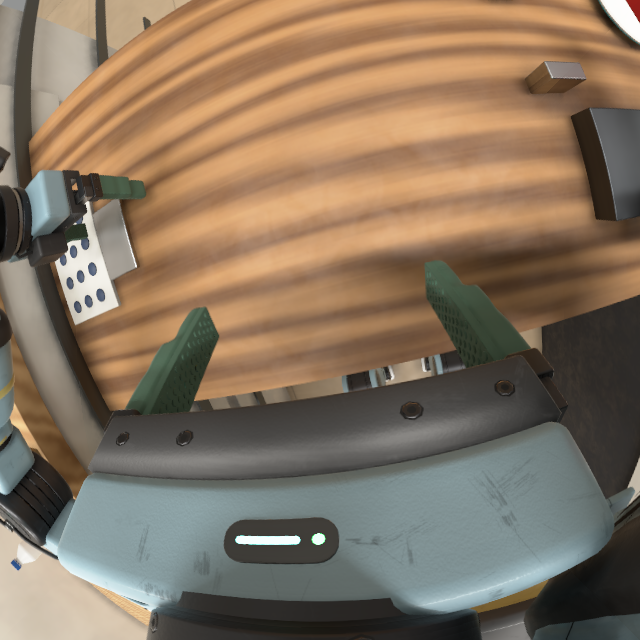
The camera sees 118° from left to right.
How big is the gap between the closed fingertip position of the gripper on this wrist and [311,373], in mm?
212

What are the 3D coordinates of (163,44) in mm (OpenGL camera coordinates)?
(-201, 354, -250)

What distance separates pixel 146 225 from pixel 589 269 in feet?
1.736

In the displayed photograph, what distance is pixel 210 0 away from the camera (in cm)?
22.3

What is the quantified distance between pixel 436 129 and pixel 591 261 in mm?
228

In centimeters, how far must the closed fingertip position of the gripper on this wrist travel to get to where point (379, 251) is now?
16.8

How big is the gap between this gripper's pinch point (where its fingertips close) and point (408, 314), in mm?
185

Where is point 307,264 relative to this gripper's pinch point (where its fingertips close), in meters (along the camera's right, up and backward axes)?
(-0.010, 0.047, -0.162)

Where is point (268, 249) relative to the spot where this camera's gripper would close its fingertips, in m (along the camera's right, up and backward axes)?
(-0.051, 0.064, -0.163)

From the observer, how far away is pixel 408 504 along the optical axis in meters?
0.041

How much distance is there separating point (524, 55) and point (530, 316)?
0.976 ft

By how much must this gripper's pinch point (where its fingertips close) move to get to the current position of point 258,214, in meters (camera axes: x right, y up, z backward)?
(-0.061, 0.100, -0.153)

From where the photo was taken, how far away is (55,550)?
0.190 meters

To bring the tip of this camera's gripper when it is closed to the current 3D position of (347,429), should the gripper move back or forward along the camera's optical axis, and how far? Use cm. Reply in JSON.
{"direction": "back", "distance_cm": 9.5}

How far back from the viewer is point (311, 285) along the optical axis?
320 millimetres

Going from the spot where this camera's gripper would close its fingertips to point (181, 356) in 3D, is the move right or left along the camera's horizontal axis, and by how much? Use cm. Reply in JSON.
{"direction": "left", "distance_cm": 5.6}

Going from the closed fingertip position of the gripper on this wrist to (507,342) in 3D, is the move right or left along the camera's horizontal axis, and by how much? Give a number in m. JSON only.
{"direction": "right", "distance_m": 0.060}

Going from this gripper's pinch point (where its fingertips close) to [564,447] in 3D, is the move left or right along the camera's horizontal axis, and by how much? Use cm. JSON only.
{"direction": "right", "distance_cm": 4.5}

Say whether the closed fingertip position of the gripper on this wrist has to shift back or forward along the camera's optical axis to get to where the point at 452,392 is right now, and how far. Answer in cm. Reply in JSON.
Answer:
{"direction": "back", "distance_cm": 9.3}

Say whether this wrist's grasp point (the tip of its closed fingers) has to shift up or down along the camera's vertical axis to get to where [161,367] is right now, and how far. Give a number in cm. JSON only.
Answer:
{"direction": "down", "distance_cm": 2.8}
